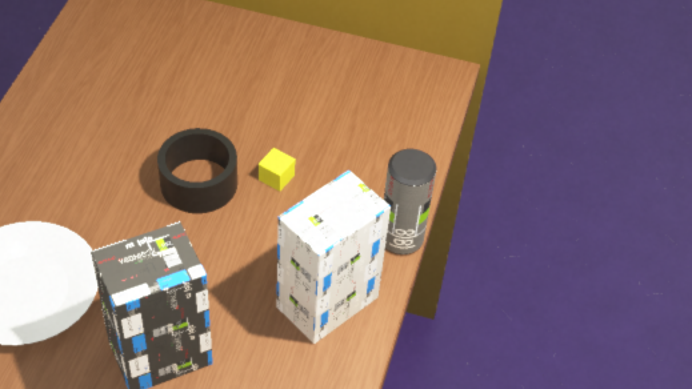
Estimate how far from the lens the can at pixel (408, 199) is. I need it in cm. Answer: 125
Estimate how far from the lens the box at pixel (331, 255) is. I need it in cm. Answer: 114
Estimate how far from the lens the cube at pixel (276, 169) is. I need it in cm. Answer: 136
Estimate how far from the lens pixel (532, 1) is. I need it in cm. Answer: 258
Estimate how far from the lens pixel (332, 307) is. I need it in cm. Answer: 122
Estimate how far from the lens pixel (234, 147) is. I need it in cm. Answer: 136
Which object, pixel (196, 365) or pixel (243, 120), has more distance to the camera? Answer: pixel (243, 120)
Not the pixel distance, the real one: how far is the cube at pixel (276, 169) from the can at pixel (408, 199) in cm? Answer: 19
